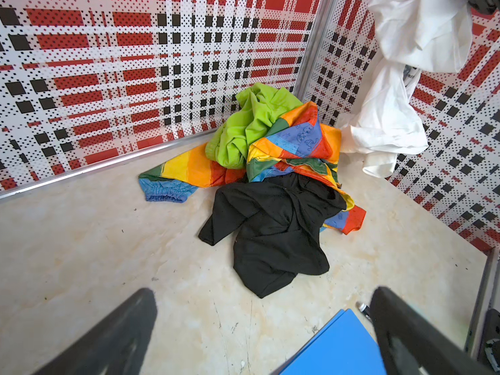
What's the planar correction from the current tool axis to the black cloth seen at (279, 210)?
Go 1.6 inches right and 6.5 inches down.
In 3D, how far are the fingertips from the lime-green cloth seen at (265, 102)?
Close to 17.3 inches.
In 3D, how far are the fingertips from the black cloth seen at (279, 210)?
Close to 13.4 inches.
